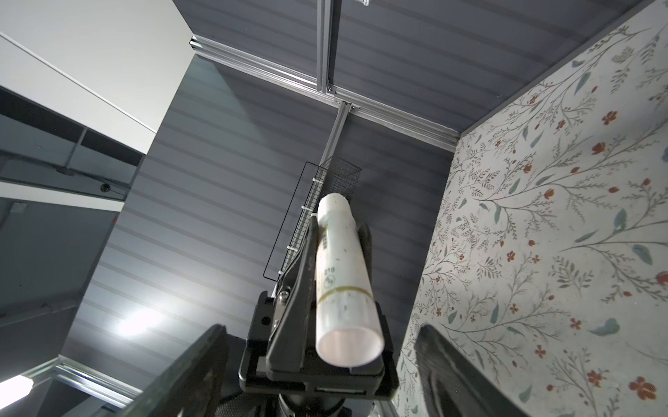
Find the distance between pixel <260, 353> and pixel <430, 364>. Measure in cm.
About 11.0 cm apart.
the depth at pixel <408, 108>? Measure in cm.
74.5 cm or so.
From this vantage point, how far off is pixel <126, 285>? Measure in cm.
Roughly 71.0 cm from the viewpoint.
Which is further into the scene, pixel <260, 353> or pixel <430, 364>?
That's pixel <260, 353>.
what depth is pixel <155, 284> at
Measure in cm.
That's 71.2 cm.
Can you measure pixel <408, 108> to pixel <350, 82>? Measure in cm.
It comes to 20.1 cm.
